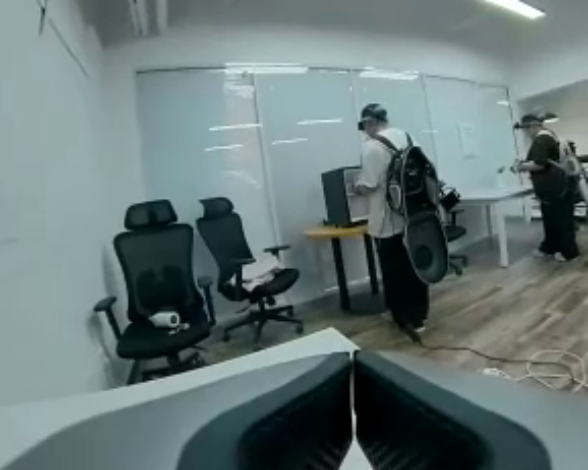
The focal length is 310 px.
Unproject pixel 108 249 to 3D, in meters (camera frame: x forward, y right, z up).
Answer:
(2.049, -1.297, -0.114)

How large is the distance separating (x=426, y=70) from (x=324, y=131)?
1750 mm

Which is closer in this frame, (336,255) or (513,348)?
(513,348)

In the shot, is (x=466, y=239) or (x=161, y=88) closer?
(x=161, y=88)

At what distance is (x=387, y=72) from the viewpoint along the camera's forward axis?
3.16m

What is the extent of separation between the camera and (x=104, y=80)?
2223 mm

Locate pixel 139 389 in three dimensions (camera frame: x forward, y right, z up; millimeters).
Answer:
(549, -302, -298)

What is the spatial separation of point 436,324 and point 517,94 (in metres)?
4.36

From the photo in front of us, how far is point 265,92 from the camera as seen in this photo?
9.047 ft

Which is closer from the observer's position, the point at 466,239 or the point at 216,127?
the point at 216,127

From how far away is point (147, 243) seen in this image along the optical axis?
197.5 centimetres

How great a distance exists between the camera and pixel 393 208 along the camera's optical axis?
76.82 inches

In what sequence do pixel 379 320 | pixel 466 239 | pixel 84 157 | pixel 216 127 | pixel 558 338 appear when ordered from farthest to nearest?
1. pixel 466 239
2. pixel 216 127
3. pixel 379 320
4. pixel 84 157
5. pixel 558 338

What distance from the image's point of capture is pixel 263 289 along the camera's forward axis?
227.3 centimetres

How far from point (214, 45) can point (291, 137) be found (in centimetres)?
113.6

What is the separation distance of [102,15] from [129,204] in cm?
164.4

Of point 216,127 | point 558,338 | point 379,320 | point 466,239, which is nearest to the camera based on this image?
point 558,338

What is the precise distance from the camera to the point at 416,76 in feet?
10.83

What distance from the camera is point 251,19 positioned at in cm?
261.1

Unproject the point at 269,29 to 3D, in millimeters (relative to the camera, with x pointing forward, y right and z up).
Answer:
(2684, -298, 2023)

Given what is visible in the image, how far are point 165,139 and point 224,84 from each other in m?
0.73

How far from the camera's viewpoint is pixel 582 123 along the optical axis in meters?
4.27

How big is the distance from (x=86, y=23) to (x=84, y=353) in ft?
6.85
